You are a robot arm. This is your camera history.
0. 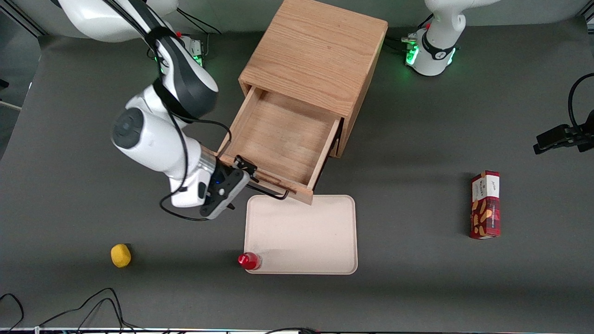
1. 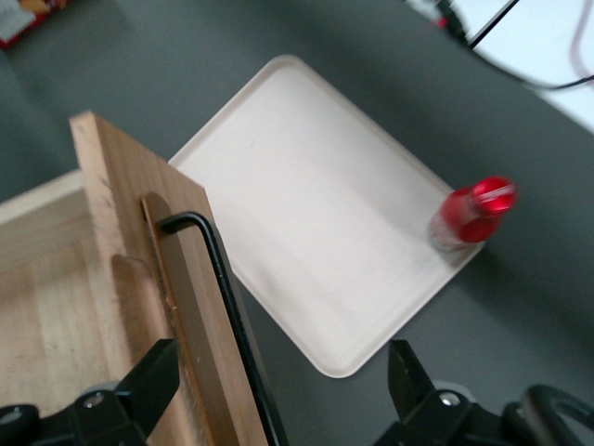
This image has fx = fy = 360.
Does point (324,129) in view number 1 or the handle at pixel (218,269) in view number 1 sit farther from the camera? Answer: I think point (324,129) in view number 1.
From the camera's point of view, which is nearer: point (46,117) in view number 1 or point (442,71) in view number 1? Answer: Pretty sure it's point (442,71) in view number 1.
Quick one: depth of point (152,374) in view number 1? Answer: That's 0.117m.
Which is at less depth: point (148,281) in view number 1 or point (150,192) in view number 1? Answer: Point (148,281) in view number 1 is closer to the camera.
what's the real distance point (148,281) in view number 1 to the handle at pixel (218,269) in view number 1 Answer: Around 0.036m, point to point.
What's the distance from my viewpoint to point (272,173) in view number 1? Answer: Approximately 0.500m.
